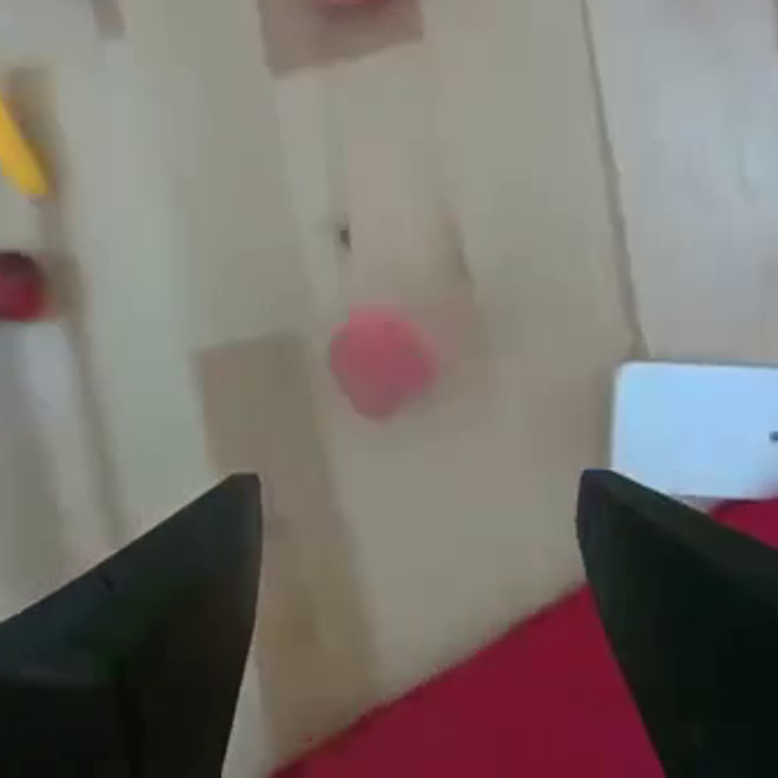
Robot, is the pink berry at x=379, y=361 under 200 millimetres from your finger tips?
Yep.

